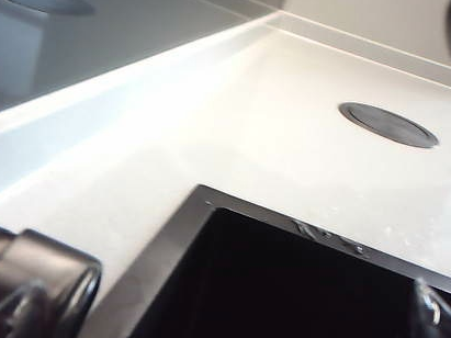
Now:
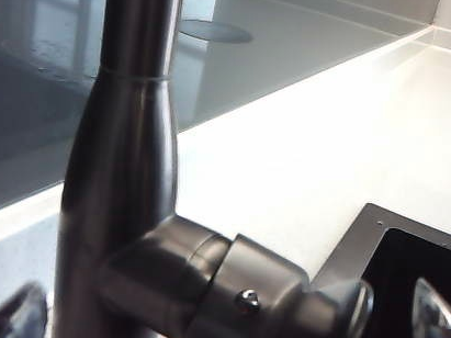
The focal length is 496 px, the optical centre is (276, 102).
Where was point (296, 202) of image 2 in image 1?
[124, 186]
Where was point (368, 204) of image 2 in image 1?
[199, 186]
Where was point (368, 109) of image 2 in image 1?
[211, 90]
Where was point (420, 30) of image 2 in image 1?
[269, 13]
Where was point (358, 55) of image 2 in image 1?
[204, 36]
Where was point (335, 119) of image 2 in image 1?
[176, 99]
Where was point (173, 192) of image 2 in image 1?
out of view
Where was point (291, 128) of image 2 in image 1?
[127, 110]
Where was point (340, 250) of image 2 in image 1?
[164, 232]
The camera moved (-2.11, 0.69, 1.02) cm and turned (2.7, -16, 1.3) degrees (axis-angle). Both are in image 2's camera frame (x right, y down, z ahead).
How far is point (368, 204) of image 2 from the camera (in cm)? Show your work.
Same point in image 1: (199, 186)
Lens distortion: small
With the camera's turn undone = (199, 186) rotated by (-2.7, 16, -1.3) degrees = (341, 210)
Parallax in x = 341 - 368 = -27 px
Pixels from centre = 341 - 276 = 65 px
Depth = (focal length × move right - pixels from centre × move ahead) / parallax = (496 × (-2.11) - 65 × 1.02) / (-27) = (-1046.56 - 66.3) / (-27) = -1112.86 / (-27) = 41.2 cm
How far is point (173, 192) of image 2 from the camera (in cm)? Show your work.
Same point in image 1: out of view, so can't triangulate
Depth ≈ 18.2 cm
